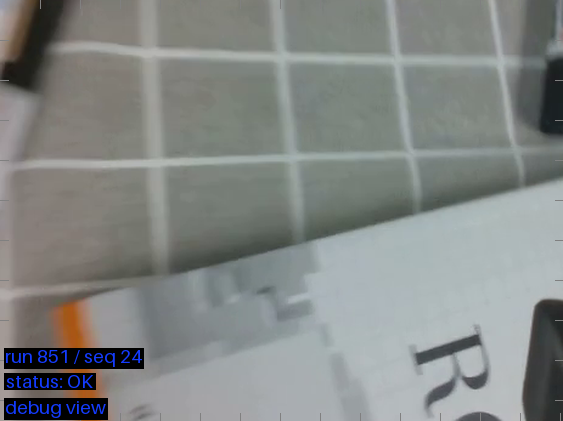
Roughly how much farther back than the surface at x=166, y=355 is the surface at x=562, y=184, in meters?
0.054 m

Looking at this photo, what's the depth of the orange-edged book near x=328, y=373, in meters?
0.231 m

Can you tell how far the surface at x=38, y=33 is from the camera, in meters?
0.241 m

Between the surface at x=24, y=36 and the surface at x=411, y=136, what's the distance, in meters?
0.140 m

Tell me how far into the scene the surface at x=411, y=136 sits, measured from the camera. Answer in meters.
0.278 m

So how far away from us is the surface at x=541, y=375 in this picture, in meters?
0.108 m

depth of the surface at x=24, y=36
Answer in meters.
0.239 m

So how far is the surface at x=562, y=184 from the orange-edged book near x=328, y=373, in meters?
0.116 m

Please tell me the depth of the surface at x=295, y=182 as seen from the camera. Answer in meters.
0.260 m

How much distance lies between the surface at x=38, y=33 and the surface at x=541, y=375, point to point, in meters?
0.195 m

